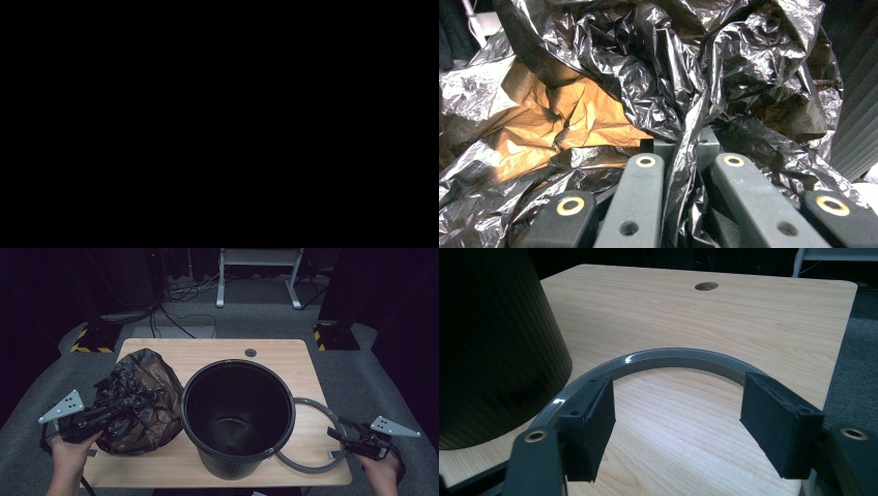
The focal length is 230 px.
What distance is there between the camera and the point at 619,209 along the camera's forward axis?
58 millimetres

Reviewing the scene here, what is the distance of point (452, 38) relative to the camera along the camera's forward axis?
1657mm

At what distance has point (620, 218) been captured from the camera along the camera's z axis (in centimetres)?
5.5

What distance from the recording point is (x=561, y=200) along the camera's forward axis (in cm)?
6.1

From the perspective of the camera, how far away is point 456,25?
5.306ft

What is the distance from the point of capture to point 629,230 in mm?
54

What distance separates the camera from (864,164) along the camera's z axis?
0.25 meters

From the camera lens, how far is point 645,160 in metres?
0.08

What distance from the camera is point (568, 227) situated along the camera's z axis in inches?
2.06

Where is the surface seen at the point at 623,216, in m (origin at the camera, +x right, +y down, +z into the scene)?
(-0.009, 0.023, 0.056)
